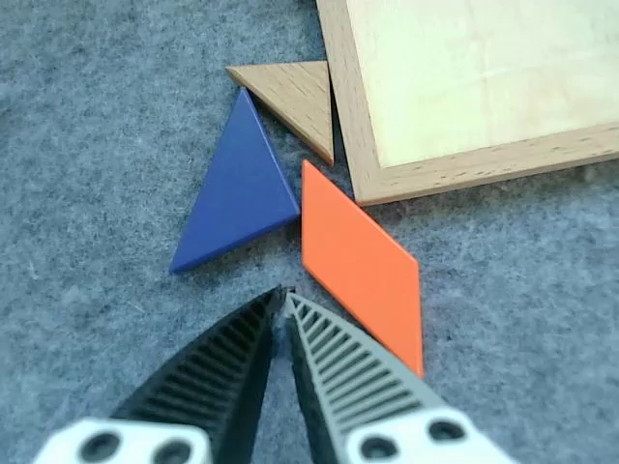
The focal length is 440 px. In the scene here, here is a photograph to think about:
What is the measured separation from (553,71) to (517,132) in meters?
0.023

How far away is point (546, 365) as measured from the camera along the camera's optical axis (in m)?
0.127

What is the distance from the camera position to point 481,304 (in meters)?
0.133

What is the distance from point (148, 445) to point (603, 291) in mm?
127

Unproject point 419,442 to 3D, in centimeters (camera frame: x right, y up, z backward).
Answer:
(1.8, -3.5, -7.2)

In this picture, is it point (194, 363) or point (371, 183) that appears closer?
point (194, 363)

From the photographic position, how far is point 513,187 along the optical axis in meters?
0.138

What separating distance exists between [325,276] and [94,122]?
0.104 meters

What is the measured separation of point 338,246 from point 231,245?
0.034m

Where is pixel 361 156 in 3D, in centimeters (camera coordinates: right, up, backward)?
(1.7, 2.4, -13.7)

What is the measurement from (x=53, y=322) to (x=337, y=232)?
0.103 meters

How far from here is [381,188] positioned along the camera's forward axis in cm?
13.4

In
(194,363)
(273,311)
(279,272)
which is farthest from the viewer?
(279,272)

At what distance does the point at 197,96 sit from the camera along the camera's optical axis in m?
0.156

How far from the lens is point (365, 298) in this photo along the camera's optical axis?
12.9 centimetres

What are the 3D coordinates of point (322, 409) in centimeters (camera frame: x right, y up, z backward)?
(0.3, -3.4, -8.4)

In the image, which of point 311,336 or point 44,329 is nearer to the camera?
point 311,336

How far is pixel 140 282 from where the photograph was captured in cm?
15.0

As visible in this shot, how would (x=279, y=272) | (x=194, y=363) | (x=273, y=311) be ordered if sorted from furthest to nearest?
(x=279, y=272) → (x=273, y=311) → (x=194, y=363)

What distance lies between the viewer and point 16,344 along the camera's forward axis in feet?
0.499

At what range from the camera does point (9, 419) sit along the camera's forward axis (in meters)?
0.149

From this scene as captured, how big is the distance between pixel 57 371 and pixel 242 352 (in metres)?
0.085

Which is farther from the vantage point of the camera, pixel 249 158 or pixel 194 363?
pixel 249 158
